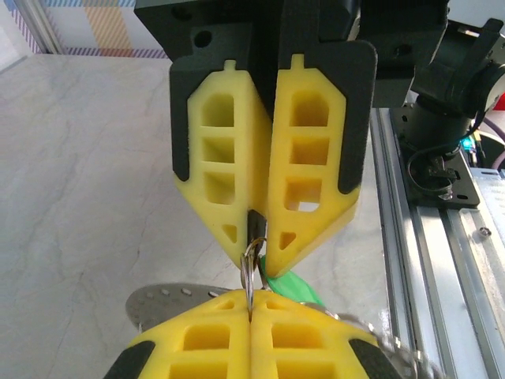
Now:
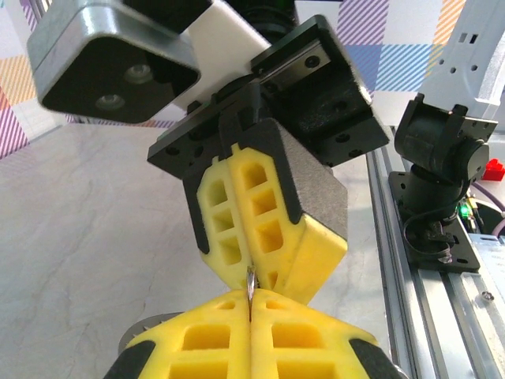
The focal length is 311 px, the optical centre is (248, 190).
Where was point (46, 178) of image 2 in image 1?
[17, 119]
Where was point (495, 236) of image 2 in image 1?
[495, 170]
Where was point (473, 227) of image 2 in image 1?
[475, 161]
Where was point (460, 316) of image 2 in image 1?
[456, 252]
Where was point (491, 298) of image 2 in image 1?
[489, 233]
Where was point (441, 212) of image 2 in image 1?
[447, 147]
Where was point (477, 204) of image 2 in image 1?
[481, 137]
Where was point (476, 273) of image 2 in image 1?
[475, 209]
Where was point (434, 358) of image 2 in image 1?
[428, 292]
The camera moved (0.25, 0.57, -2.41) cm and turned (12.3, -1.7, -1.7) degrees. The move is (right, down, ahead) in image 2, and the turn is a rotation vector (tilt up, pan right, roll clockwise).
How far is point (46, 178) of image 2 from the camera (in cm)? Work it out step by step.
Match in image 1: (17, 119)
Lens distortion: small
Corrected for the turn = (17, 119) rotated by (-12.3, 1.7, 1.7) degrees = (38, 181)
Parallax in x = 38 - 46 = -8 px, too small to triangulate
Depth ≈ 54.5 cm
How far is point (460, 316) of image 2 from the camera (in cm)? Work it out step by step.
Match in image 1: (456, 252)
Lens distortion: small
Corrected for the turn = (456, 252) rotated by (-12.3, 1.7, 1.7) degrees = (482, 335)
Parallax in x = 482 - 460 = 22 px
Pixels from centre = 482 - 248 = 234 px
Depth = (focal length * move right - pixels from centre * move ahead) / parallax = (311 * 0.25 - 234 * (-2.41)) / 22 = (77.75 - (-563.94)) / 22 = 641.69 / 22 = 29.2 cm
